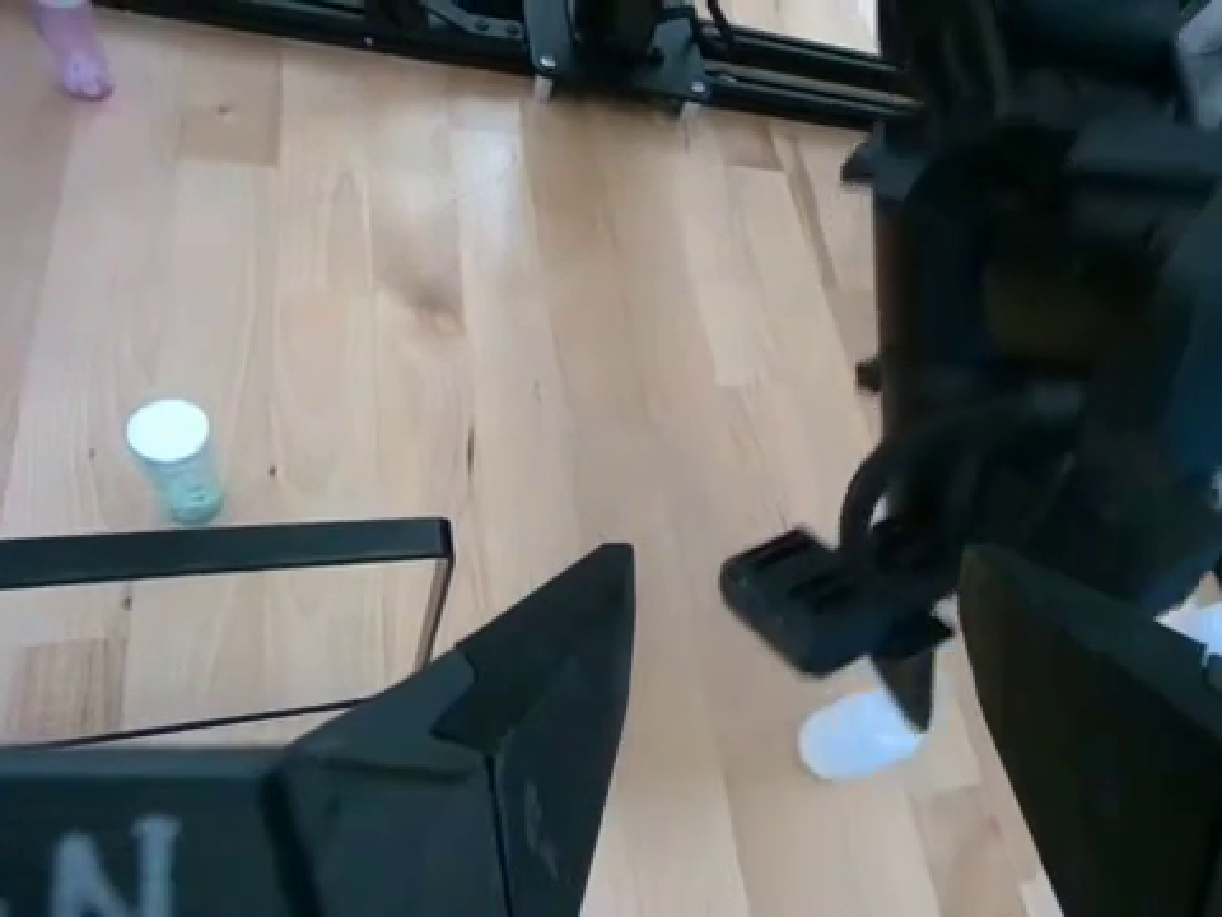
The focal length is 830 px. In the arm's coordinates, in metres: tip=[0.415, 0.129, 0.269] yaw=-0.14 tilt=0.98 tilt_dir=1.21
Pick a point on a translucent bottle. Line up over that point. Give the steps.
Translucent bottle: pixel (169, 429)
Spot straight below the gripper: (515, 863)
Offset right in the picture ≈ -0.155 m
Offset up in the picture ≈ 0.131 m
Picture right, in the arm's axes = (cos(yaw), sin(yaw)) = (cos(-0.14), sin(-0.14)) = (0.990, -0.140)
Picture up, in the arm's axes = (-sin(yaw), cos(yaw)) = (0.140, 0.990)
Move = offset right × picture right + offset up × picture up = -0.155 × (0.990, -0.140) + 0.131 × (0.140, 0.990) = (-0.135, 0.151) m
New position = tip + move = (0.415, 0.129) + (-0.135, 0.151) = (0.280, 0.280) m
Distance to move = √((-0.135)² + 0.151²) = 0.203 m
Lined up before moving (within 0.02 m)? 0.203 ≥ 0.02, so no
